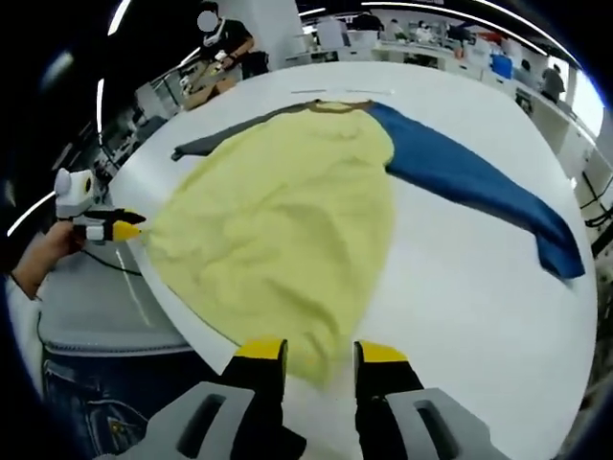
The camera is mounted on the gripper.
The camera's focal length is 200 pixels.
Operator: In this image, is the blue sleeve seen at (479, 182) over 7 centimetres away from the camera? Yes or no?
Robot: yes
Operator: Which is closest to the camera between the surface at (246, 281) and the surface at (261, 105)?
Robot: The surface at (246, 281) is nearer the lens.
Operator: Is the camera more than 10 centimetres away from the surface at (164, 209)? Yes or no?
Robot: yes
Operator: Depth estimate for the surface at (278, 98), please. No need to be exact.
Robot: Roughly 46 centimetres from the viewpoint.
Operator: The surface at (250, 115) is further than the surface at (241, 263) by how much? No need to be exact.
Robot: 24 centimetres, approximately.
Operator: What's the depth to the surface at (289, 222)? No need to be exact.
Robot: Close to 19 centimetres.
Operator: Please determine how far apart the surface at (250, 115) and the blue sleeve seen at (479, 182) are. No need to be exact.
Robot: That's roughly 51 centimetres.
